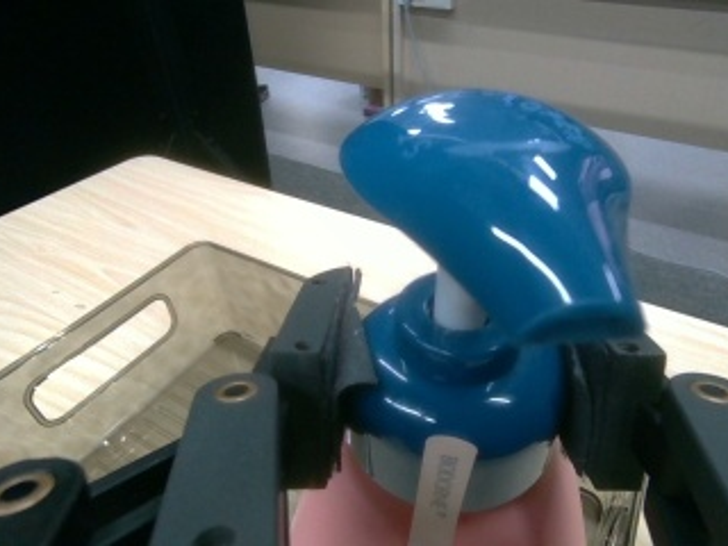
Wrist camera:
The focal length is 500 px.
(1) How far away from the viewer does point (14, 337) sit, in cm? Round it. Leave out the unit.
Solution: 36
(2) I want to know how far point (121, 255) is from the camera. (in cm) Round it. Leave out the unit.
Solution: 43
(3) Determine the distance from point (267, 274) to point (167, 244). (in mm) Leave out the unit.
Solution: 193
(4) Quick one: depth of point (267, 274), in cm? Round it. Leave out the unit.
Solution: 28
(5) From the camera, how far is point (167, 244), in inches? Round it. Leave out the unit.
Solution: 17
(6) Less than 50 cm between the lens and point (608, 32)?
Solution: No
